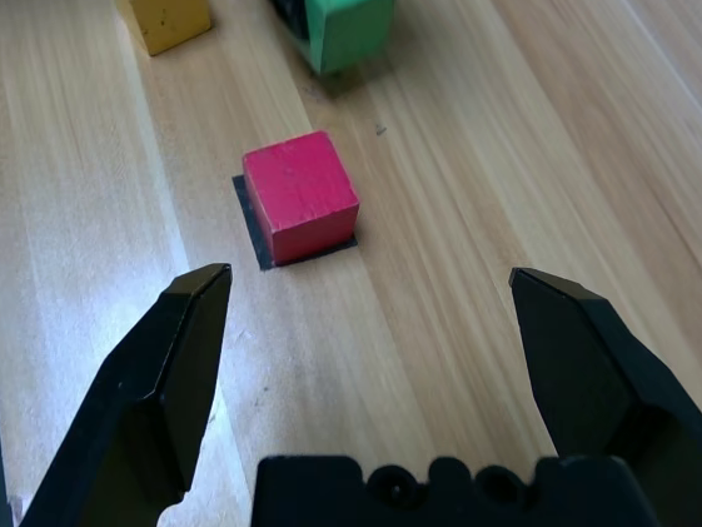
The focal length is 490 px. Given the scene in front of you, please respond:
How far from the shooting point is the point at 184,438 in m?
0.089

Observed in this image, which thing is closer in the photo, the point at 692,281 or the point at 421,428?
the point at 421,428

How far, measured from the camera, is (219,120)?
265 mm

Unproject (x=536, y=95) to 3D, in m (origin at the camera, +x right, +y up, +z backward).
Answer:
(0.109, 0.099, -0.295)

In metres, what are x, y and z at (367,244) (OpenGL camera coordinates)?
(0.008, 0.009, -0.248)

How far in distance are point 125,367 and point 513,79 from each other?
11.23 inches

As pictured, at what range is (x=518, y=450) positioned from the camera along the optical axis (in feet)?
0.716

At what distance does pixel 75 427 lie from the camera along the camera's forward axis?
71 mm

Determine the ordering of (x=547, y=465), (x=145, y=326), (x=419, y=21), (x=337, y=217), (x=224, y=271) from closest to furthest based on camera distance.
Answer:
(x=547, y=465)
(x=145, y=326)
(x=224, y=271)
(x=337, y=217)
(x=419, y=21)

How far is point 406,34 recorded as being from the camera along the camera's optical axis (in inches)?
11.90

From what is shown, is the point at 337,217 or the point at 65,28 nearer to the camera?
the point at 337,217

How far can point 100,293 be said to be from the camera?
0.223 m

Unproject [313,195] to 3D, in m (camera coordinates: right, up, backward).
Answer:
(-0.016, 0.029, -0.213)

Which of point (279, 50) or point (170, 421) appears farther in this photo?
point (279, 50)

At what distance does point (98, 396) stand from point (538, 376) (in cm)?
9.1

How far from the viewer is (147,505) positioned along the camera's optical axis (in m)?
0.080

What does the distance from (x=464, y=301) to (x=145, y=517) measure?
18.7cm

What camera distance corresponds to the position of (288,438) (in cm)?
21.0

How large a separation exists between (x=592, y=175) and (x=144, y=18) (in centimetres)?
25.7

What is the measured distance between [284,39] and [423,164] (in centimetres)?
11.4

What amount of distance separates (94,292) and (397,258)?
145 mm

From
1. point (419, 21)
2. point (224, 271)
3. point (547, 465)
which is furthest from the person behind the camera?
point (419, 21)

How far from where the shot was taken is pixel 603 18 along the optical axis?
324 millimetres
